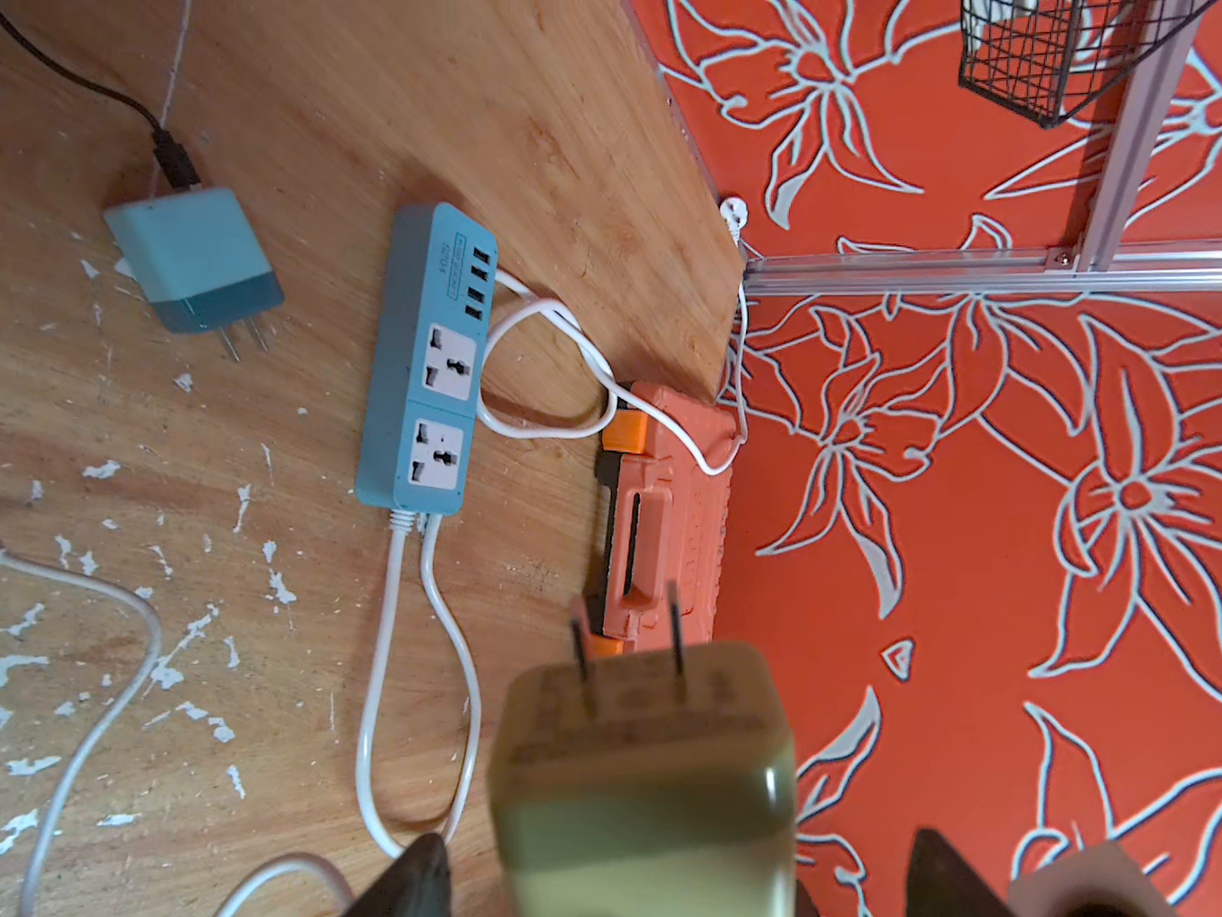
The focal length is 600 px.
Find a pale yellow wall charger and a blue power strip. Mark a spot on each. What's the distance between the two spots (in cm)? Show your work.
Pale yellow wall charger: pixel (643, 754), depth ≈ 7.5 cm
Blue power strip: pixel (441, 270), depth ≈ 32.9 cm
Difference in the image plane ≈ 19.8 cm
Depth difference = 32.9 - 7.5 = 25.4 cm
Distance = √(difference in the image plane² + depth difference²) = √(19.8² + 25.4²) = 32.2 cm
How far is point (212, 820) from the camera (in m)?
0.287
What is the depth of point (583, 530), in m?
0.533
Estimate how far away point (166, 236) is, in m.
0.224
